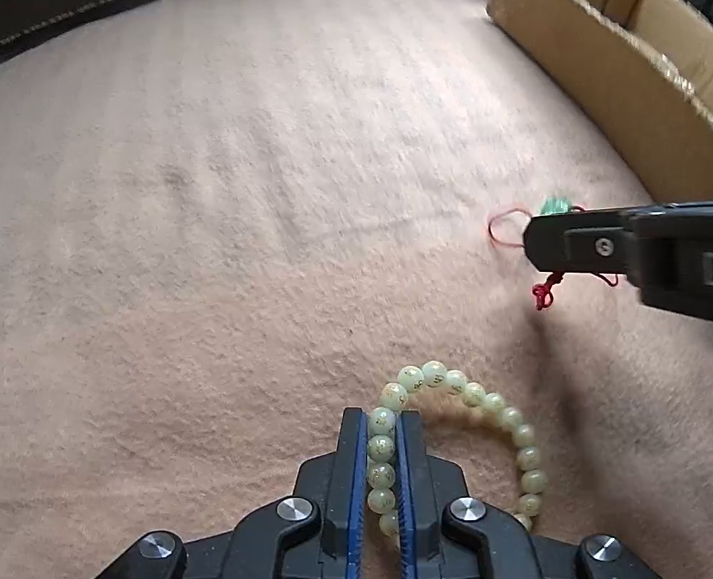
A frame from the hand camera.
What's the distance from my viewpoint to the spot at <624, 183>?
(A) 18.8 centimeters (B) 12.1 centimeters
(A) 18.8 centimeters
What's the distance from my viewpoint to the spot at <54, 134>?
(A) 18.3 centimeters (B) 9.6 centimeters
(A) 18.3 centimeters
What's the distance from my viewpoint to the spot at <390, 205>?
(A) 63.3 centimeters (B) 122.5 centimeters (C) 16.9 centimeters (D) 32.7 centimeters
(C) 16.9 centimeters
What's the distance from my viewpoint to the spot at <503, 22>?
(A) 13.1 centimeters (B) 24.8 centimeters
(B) 24.8 centimeters
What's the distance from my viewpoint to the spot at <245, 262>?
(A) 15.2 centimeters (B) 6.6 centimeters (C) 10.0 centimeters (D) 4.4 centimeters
(A) 15.2 centimeters
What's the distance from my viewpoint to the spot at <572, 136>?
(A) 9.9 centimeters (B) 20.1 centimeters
(B) 20.1 centimeters
